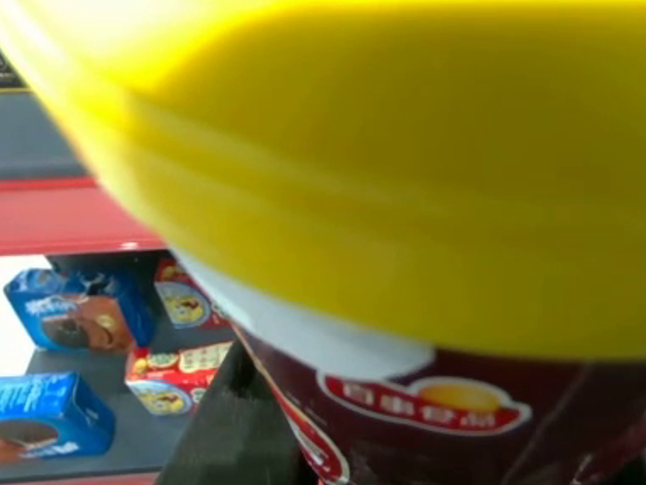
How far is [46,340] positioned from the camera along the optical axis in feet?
2.278

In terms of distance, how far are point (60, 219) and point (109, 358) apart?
42.1 centimetres

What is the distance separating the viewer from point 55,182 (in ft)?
0.987

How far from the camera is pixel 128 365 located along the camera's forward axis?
2.011 ft

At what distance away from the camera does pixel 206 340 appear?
67.3cm

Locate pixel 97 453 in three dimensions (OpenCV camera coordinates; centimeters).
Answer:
(-23.1, 21.9, 60.2)

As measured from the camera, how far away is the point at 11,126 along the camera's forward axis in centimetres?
32.9

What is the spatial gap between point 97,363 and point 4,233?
0.409 metres

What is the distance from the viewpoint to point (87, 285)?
2.098ft

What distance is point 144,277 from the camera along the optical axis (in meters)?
0.671

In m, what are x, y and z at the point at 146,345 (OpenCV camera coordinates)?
(-0.201, 0.119, 0.671)

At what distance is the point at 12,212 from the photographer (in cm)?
30.6

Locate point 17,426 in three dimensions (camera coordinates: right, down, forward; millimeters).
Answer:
(-283, 173, 556)

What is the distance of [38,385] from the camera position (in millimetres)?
564
